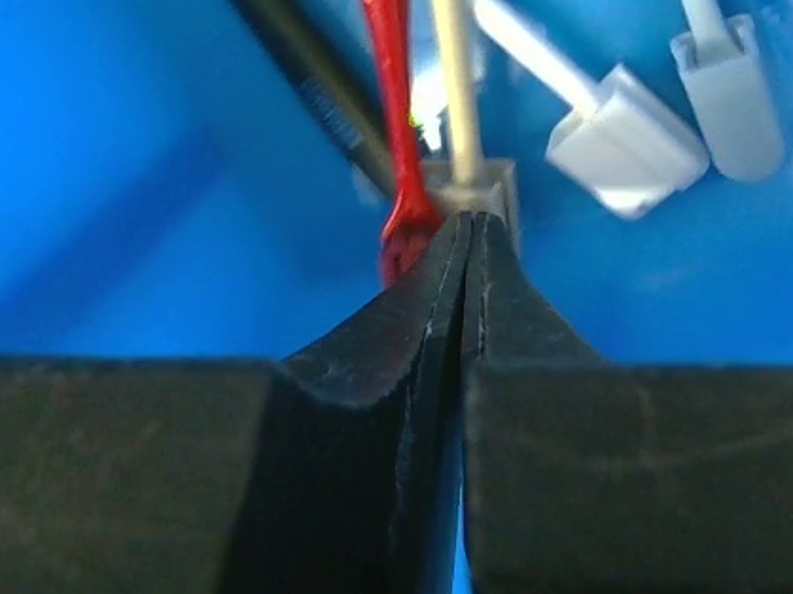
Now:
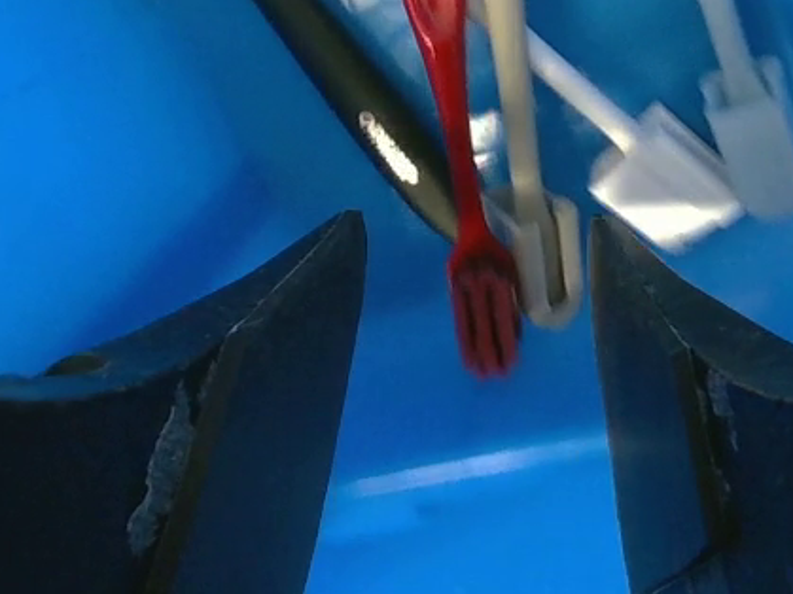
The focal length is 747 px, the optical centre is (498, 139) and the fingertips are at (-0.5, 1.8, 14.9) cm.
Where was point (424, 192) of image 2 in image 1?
[369, 156]
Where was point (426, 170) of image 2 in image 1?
[372, 134]
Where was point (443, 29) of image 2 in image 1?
out of view
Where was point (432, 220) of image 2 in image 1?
[379, 186]
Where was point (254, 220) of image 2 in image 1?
[202, 183]
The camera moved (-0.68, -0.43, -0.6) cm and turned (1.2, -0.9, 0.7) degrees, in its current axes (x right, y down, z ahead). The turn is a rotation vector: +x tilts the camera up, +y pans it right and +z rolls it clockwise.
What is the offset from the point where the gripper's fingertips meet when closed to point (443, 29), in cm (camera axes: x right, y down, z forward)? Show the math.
Same point in image 1: out of view, so can't triangulate
Depth ≈ 14.4 cm
Right of the camera = (x - centre x) · depth / focal length = (443 - 498) · 14.4 / 747 = -1.1 cm
Down from the camera = (y - centre y) · depth / focal length = (29 - 139) · 14.4 / 747 = -2.1 cm
Offset = (right, down, depth) - fingertips = (-1.1, -2.1, 14.4) - (-0.5, 1.8, 14.9) = (-0.6, -3.9, -0.5) cm
Between the fingers? no
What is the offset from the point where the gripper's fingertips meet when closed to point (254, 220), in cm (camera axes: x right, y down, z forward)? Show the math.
Same point in image 1: (202, 183)
Lens distortion: small
Corrected for the turn = (202, 183) rotated by (-1.2, 0.9, -0.7) degrees = (216, 202)
Disparity in x = 216 - 254 = -38 px
Pixels from centre = 216 - 498 = -282 px
Depth = (focal length · move right - pixels from centre · move ahead) / disparity = (747 · (-0.68) - (-282) · (-0.6)) / (-38) = (-507.96 - 169.2) / (-38) = -677.16 / (-38) = 17.8 cm
Right of the camera = (x - centre x) · depth / focal length = (254 - 498) · 17.8 / 747 = -5.8 cm
Down from the camera = (y - centre y) · depth / focal length = (220 - 139) · 17.8 / 747 = 1.9 cm
Offset = (right, down, depth) - fingertips = (-5.8, 1.9, 17.8) - (-0.5, 1.8, 14.9) = (-5.3, 0.1, 2.9) cm
Between the fingers? no
